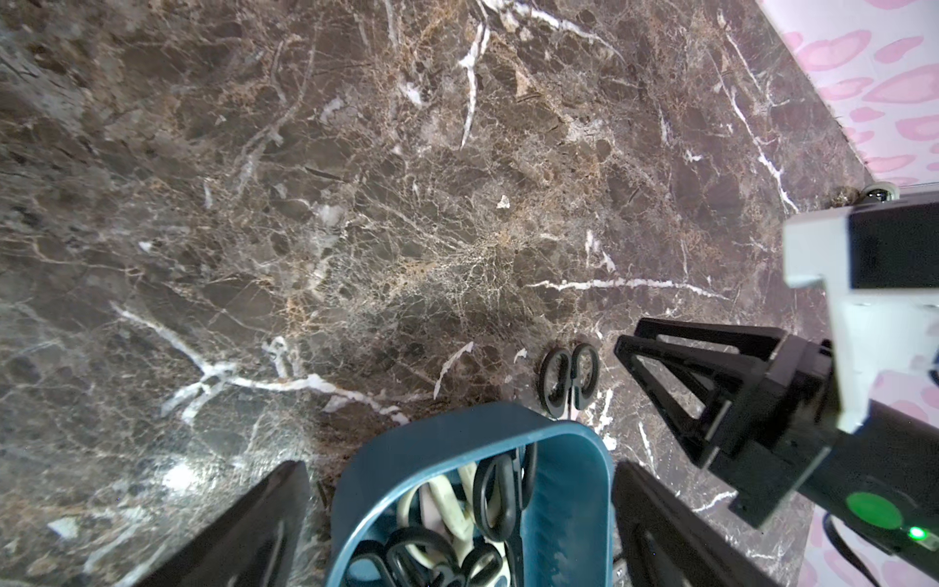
Question: Do you know how far the fingertips are from the black-handled scissors at pixel (565, 396)? In cm, please.
Answer: About 18.2cm.

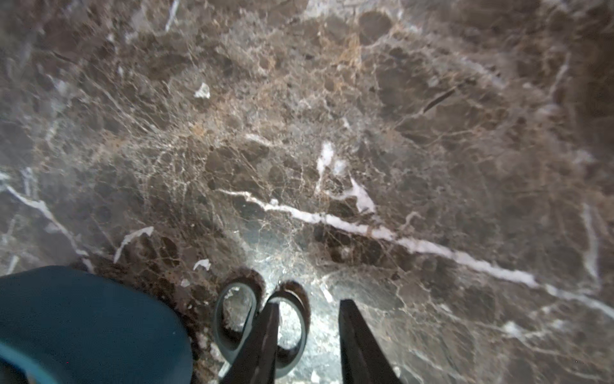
Question: Do you know how far the fingertips are from the black-handled scissors? In cm, please.
Answer: About 7.4cm.

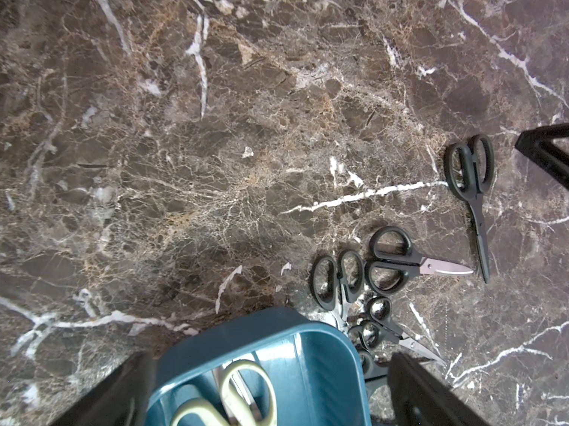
Question: Do you know how far the fingertips are from the black-handled scissors at pixel (476, 186)? In cm, please.
Answer: About 33.0cm.

